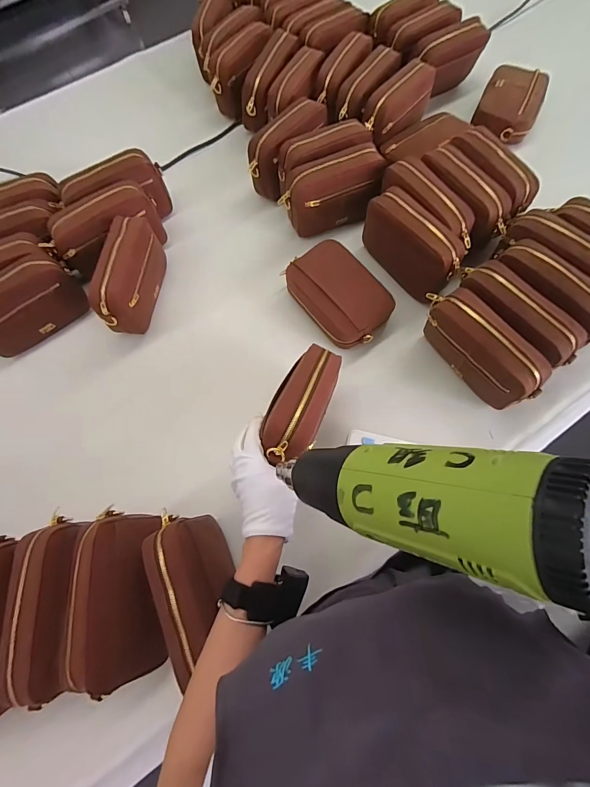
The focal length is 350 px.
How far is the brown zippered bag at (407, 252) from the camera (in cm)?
62.9
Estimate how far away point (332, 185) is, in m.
0.66
